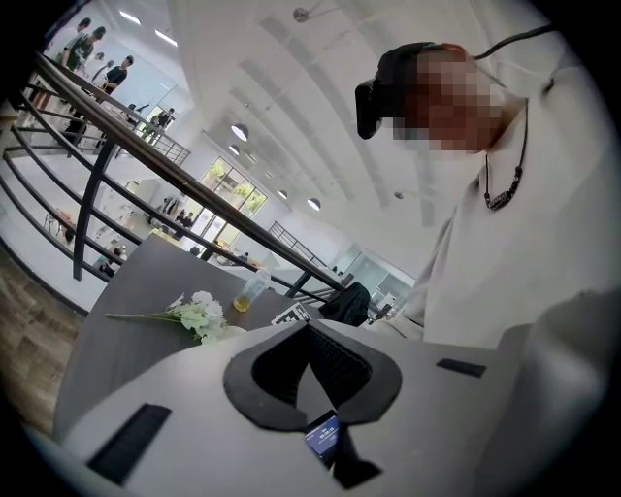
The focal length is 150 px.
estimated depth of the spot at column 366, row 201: 485.4cm
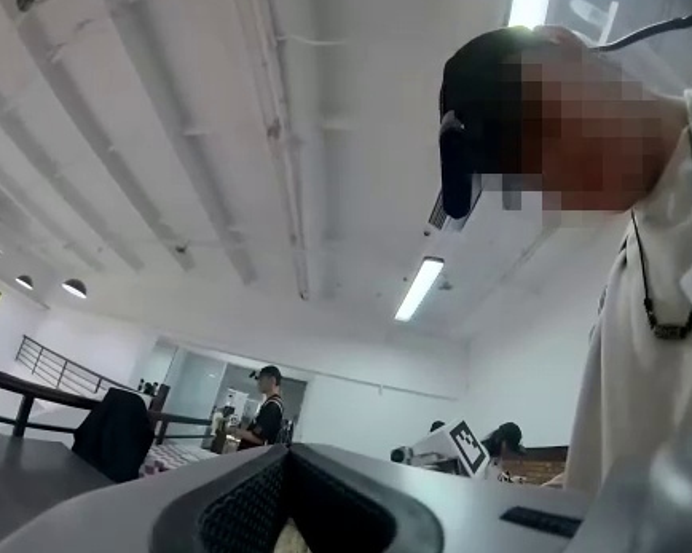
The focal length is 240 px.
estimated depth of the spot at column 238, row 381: 477.2cm
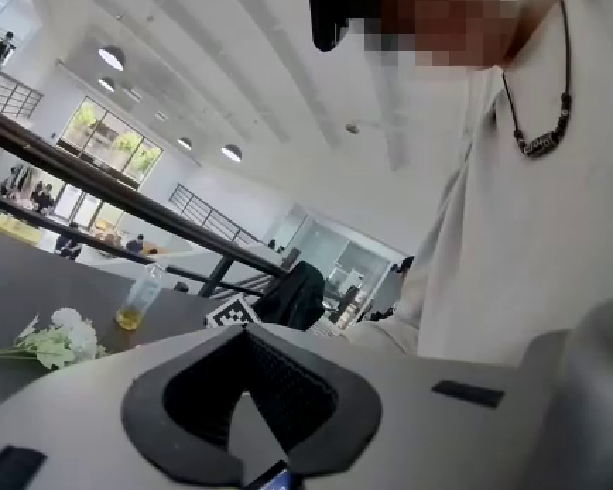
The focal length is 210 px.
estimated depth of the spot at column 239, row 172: 584.8cm
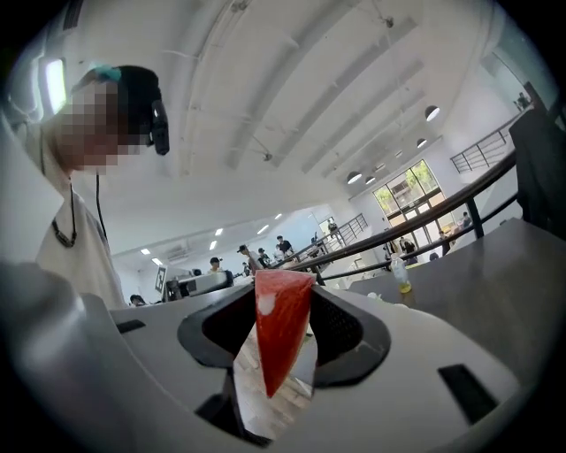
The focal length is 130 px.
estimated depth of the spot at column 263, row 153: 234.7cm
